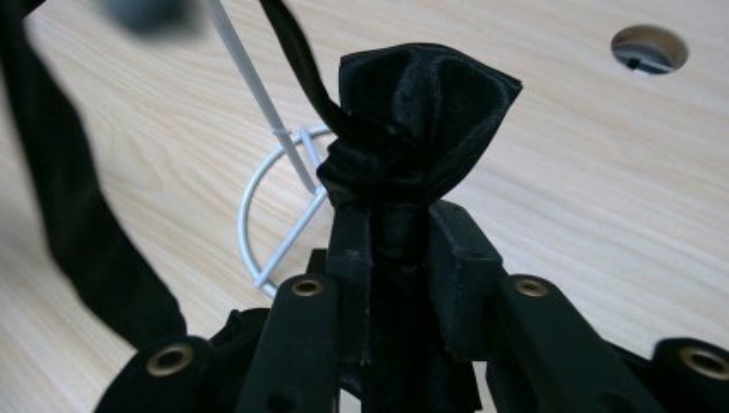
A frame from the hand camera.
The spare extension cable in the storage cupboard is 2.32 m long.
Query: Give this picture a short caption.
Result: Gripper holding shiny black fabric
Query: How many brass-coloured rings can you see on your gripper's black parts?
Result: Four
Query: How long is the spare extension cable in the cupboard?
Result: The spare extension cable is 2.32 m long.
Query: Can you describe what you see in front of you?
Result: My black gripper fingers are closed around a gathered piece of shiny black fabric, with dark straps nearby. Behind it, a pale wire stand with a curved base rests on a light wood-grain surface. There is a round opening in the surface towards the upper right.
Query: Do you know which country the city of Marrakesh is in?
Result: Morocco
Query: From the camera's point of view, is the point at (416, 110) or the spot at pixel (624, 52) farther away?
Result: The spot at pixel (624, 52)
